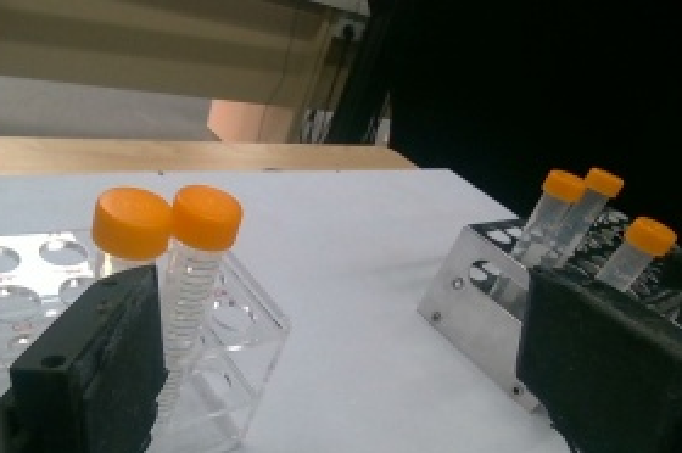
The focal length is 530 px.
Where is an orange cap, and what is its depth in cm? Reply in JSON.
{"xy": [130, 232], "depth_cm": 13.7}
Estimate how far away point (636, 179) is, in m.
1.005
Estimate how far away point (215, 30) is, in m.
1.554
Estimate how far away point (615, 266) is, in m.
0.283
